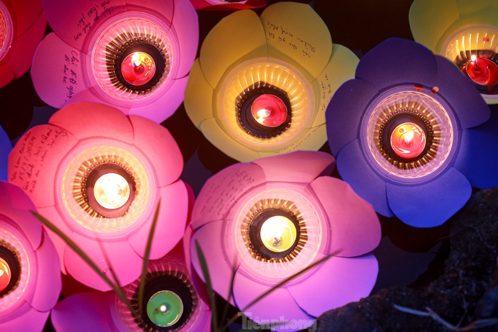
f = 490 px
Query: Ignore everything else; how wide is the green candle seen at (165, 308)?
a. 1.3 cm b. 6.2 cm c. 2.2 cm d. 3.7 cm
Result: d.
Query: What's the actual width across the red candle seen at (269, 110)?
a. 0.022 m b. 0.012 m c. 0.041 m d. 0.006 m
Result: c.
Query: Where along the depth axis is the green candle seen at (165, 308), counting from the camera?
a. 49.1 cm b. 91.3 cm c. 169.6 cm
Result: a.
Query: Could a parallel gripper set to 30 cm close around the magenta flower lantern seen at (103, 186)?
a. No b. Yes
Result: b.
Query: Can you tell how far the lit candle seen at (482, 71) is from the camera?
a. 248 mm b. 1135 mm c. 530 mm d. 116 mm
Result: c.
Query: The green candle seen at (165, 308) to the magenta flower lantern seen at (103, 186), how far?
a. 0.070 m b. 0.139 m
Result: b.
